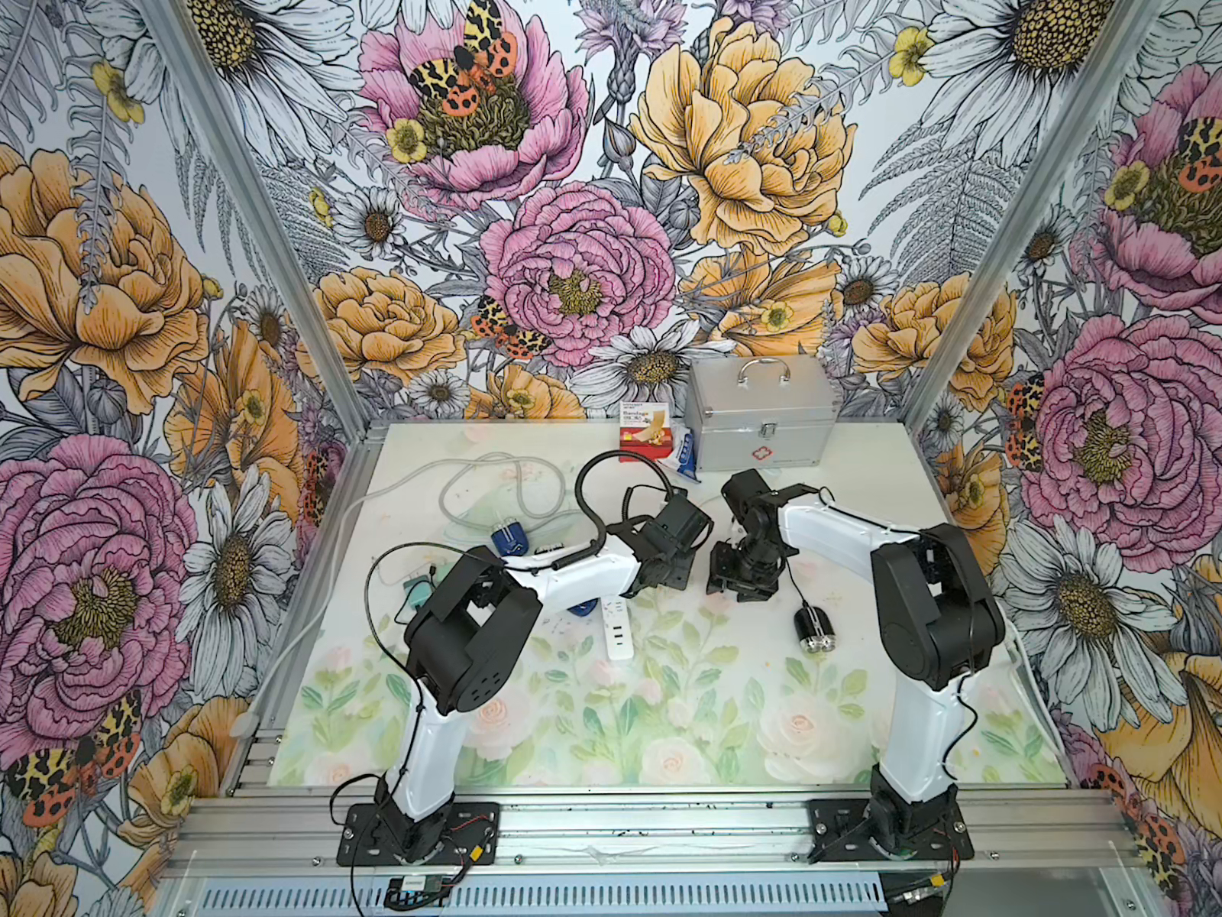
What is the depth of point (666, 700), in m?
0.868
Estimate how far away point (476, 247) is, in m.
0.970
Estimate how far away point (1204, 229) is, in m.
0.656
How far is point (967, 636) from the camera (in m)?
0.530
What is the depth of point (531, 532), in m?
1.067
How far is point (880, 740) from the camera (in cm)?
83.5
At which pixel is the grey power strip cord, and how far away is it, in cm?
(411, 479), 114.3 cm
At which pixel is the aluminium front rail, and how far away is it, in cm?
(531, 831), 77.0 cm
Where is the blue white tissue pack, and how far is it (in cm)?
(682, 460), 112.1 cm
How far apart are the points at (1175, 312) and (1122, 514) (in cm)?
25.8
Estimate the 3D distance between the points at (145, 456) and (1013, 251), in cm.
129.2
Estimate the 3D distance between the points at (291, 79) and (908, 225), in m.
0.943
